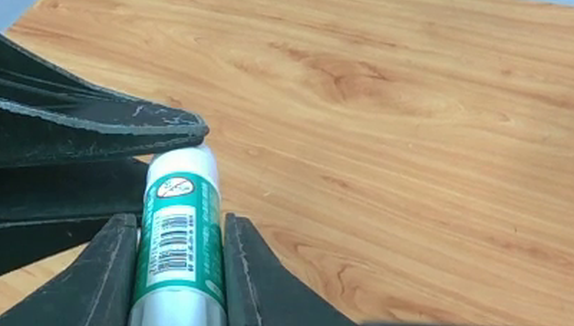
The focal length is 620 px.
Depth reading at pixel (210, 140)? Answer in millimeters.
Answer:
573
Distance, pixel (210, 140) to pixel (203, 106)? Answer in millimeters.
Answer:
44
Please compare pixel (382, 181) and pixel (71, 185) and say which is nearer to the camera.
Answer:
pixel (71, 185)
